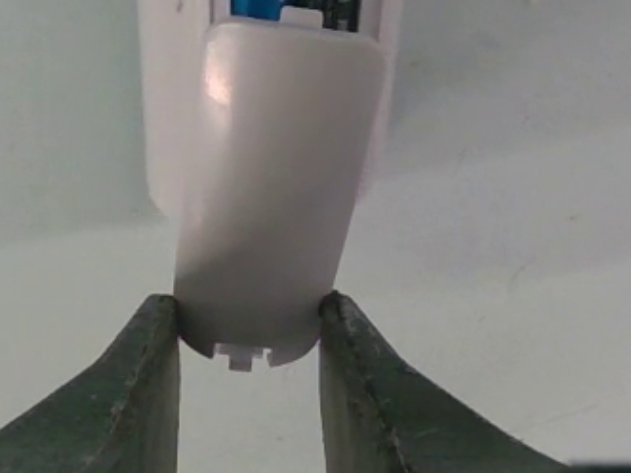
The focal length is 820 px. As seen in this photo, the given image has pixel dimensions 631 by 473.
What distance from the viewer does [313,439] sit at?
8.94 inches

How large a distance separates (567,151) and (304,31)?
0.101 m

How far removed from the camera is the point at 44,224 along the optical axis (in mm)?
158

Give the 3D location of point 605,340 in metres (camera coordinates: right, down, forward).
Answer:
(0.083, 0.030, 0.244)

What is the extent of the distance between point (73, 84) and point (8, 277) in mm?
45

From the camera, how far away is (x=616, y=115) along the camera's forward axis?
0.631 feet

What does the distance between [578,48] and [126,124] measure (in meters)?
0.096

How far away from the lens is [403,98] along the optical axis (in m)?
0.169

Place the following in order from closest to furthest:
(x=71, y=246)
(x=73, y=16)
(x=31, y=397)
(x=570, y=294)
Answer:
(x=73, y=16) < (x=71, y=246) < (x=31, y=397) < (x=570, y=294)

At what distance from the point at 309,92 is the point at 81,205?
0.063m

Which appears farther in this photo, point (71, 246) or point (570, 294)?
point (570, 294)

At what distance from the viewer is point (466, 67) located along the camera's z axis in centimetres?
17.0

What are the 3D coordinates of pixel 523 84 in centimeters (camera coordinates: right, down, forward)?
(4.4, -3.2, 17.7)

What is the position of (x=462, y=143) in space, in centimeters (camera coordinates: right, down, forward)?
(3.1, -2.0, 18.1)

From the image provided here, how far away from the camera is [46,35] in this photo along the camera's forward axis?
0.136 m

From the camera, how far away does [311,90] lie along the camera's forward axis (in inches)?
4.58

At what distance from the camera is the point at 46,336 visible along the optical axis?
0.174 m

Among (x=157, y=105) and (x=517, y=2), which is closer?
(x=157, y=105)

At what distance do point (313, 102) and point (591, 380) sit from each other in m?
0.171

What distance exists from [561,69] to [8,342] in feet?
0.433

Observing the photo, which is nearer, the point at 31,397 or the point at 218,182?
the point at 218,182

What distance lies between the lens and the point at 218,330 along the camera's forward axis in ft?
0.451

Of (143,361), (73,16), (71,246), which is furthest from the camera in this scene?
(71,246)
